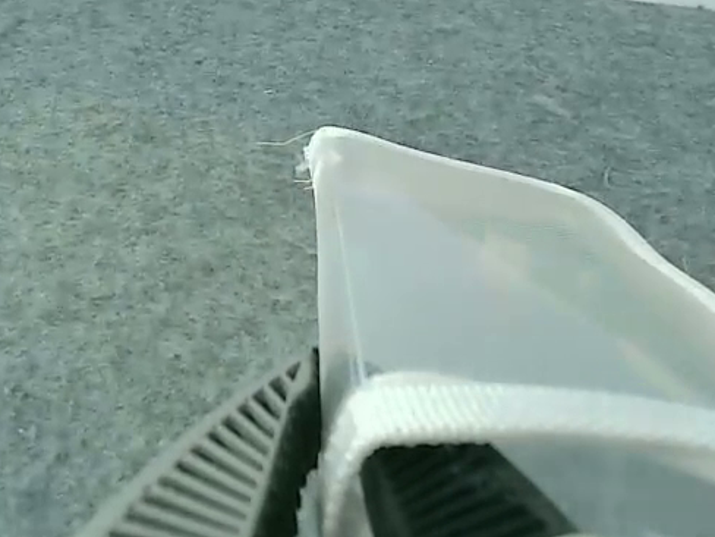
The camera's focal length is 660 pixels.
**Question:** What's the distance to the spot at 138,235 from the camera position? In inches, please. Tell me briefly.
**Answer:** The spot at 138,235 is at a depth of 10.3 in.

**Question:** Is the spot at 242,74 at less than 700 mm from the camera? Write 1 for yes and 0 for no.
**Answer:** 1

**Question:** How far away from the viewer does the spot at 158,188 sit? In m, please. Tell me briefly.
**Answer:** In camera coordinates, the spot at 158,188 has a depth of 0.276 m.

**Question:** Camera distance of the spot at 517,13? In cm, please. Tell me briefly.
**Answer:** The range from the camera to the spot at 517,13 is 36.6 cm.

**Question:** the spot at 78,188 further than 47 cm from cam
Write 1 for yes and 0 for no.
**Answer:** 0

